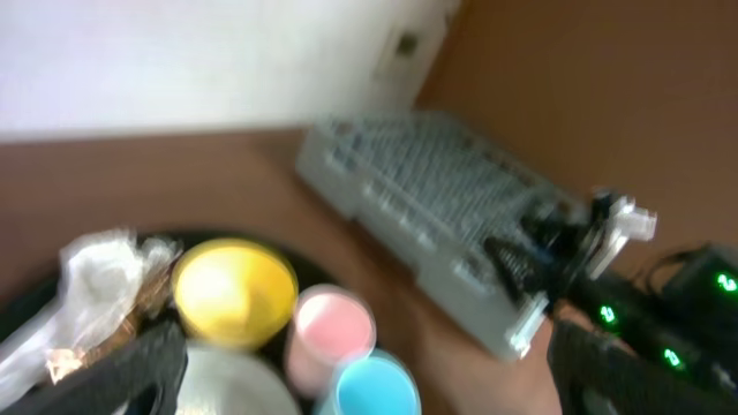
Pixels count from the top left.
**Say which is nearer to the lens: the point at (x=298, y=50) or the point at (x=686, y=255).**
point at (x=686, y=255)

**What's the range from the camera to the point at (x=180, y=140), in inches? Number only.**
25.3

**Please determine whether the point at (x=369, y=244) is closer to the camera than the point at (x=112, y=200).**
no

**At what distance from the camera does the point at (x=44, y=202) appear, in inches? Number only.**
17.2

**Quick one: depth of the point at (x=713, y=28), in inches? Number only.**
27.3

